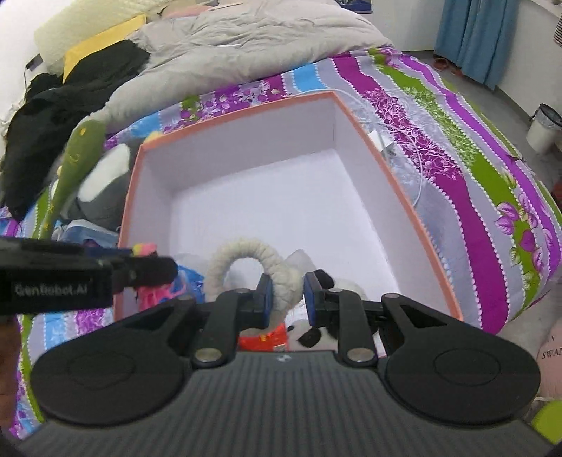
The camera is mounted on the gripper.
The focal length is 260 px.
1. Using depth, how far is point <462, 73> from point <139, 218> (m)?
2.221 m
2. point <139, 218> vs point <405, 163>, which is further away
Point <405, 163>
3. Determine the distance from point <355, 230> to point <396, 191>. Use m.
0.115 m
